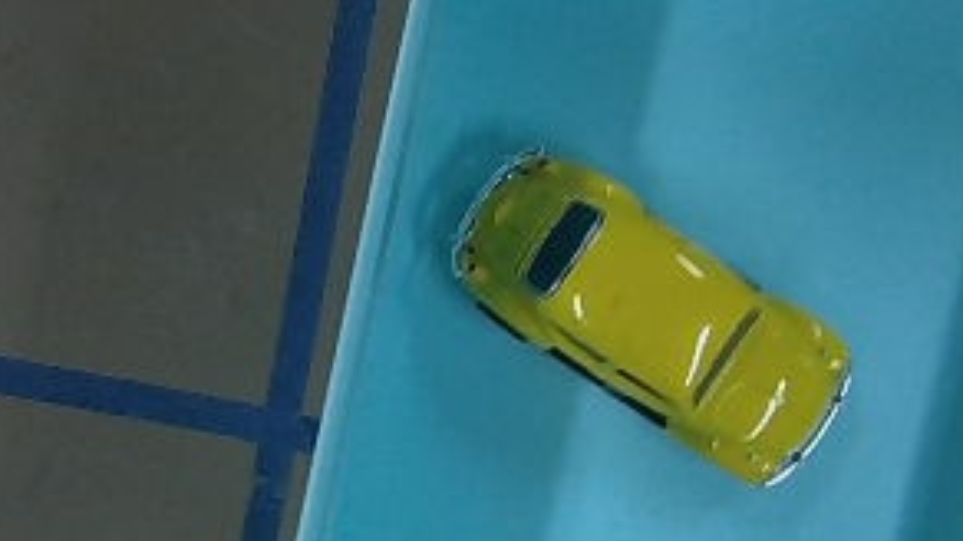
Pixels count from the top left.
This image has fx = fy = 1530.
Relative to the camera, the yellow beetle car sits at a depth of 384 millimeters.
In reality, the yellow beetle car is 41 millimeters wide.
